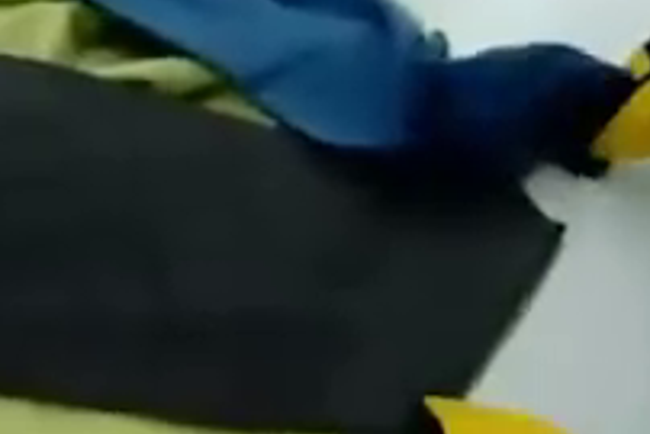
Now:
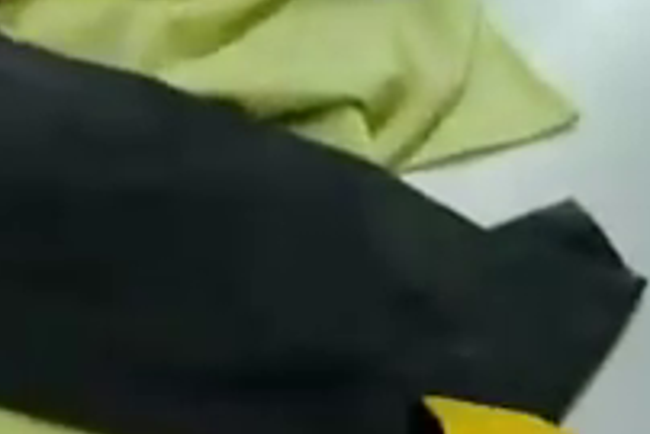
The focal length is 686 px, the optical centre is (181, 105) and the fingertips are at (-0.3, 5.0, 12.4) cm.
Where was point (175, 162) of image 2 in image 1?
[95, 144]
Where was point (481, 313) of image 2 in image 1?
[400, 263]
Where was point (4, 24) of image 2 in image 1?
out of view
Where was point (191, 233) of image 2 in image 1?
[113, 207]
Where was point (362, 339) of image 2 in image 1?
[288, 296]
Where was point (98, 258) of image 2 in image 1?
[25, 237]
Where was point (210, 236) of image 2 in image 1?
[131, 208]
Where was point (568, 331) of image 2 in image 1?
[488, 276]
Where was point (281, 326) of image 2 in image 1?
[209, 291]
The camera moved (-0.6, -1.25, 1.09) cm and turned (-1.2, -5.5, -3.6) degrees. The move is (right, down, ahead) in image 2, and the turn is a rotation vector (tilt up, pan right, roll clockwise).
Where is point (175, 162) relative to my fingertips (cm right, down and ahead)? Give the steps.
Match in image 1: (95, 144)
Lens distortion: small
Without the rotation = (95, 144) rotated by (1.2, 5.5, 3.6) degrees = (159, 126)
Parallax in y = 126 − 162 = -36 px
Pixels from centre = 126 − 105 = 21 px
Depth = (focal length × move down − pixels from centre × move ahead) / parallax = (686 × (-1.25) − 21 × 1.09) / (-36) = (-857.5 − 22.89) / (-36) = -880.39 / (-36) = 24.5 cm
Right of the camera = (x − centre x) × depth / focal length = (175 − 181) × 24.5 / 686 = -0.2 cm
Down from the camera = (y − centre y) × depth / focal length = (162 − 105) × 24.5 / 686 = 2.0 cm
From the fingertips = (right, down, depth) − fingertips = (-0.2, 2.0, 24.5) − (-0.3, 5.0, 12.4) = (0.1, -3.0, 12.1) cm
Between the fingers? no
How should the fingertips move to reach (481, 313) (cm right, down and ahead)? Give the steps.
Match in image 1: (400, 263)
Lens distortion: too large to triangulate
Depth by eye ≈ 19.9 cm
Right of the camera ≈ 9.7 cm
Down from the camera ≈ 6.7 cm
From the fingertips = (right, down, depth) − fingertips = (9.7, 6.7, 19.9) − (-0.3, 5.0, 12.4) = (10.0, 1.7, 7.5) cm
Between the fingers? no
